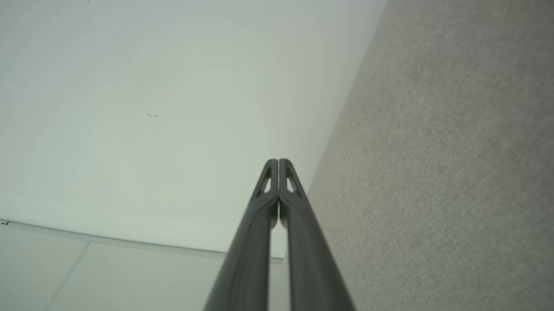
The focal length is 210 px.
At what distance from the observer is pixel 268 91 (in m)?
0.592

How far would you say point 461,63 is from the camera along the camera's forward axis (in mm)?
163

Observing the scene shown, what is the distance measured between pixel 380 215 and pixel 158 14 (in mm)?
618

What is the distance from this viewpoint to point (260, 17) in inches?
19.58

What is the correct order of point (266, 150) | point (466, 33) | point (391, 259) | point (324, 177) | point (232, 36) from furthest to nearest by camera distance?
1. point (266, 150)
2. point (232, 36)
3. point (324, 177)
4. point (391, 259)
5. point (466, 33)

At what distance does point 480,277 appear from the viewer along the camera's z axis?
12.7cm

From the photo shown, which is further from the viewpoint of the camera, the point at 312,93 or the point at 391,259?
the point at 312,93

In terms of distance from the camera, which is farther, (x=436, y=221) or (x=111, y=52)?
(x=111, y=52)

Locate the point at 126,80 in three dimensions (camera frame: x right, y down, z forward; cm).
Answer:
(-41.0, -19.4, 56.5)

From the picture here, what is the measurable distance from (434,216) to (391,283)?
0.084 m

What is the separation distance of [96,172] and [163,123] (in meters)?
0.346

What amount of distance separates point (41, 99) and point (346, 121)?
2.741 feet

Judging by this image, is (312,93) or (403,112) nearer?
(403,112)

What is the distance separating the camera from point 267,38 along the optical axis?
52.2cm

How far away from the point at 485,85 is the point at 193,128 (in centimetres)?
64.7

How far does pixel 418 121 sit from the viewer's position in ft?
0.650

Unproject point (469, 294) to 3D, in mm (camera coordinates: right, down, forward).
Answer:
(129, 96, 131)

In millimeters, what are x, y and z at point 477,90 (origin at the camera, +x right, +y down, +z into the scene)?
(147, -44, 148)

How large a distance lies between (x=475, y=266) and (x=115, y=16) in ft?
2.428

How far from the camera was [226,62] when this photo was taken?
55.1 cm

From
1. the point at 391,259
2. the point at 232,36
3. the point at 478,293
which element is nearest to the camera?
the point at 478,293

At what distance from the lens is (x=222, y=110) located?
0.621 metres

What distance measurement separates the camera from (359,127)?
1.018 feet
